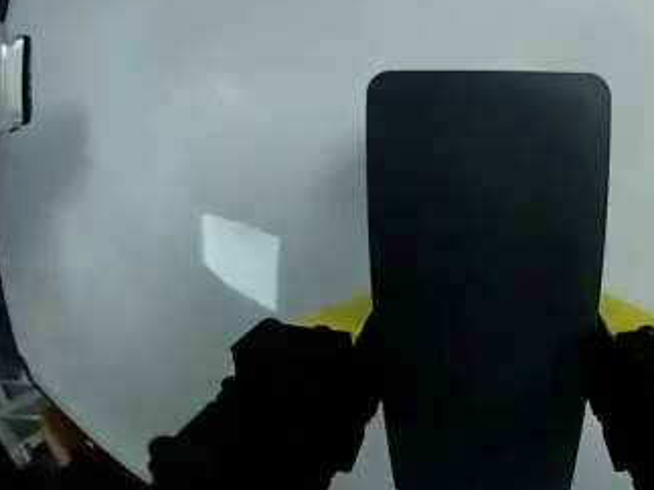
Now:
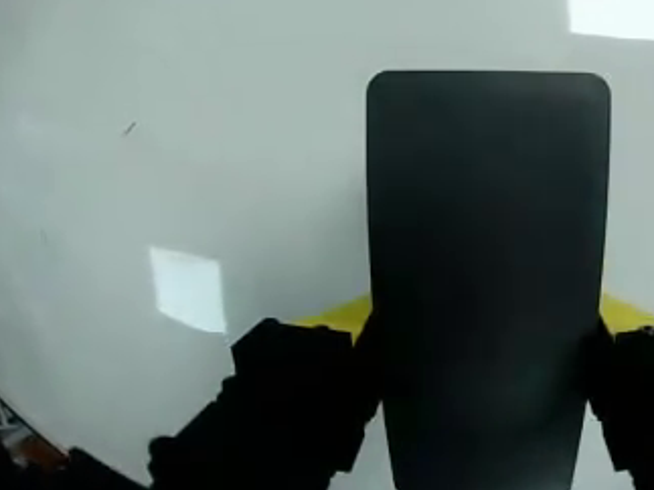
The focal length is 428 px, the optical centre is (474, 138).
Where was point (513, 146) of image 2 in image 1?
moved
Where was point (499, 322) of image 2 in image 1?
moved
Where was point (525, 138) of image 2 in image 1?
moved
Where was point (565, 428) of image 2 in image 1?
on the gripper
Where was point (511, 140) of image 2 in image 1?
moved
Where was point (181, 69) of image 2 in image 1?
out of view
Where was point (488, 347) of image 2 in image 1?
moved
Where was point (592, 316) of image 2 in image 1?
on the gripper
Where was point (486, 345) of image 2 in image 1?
moved
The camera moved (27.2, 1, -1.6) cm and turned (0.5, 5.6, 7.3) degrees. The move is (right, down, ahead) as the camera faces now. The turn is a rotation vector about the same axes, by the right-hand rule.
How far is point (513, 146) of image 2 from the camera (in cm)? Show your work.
Match in image 1: it moved, so can't triangulate
Depth by eye ~ 8.2 cm
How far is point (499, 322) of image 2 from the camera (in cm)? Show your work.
Match in image 1: it moved, so can't triangulate
Depth by eye ~ 8.3 cm
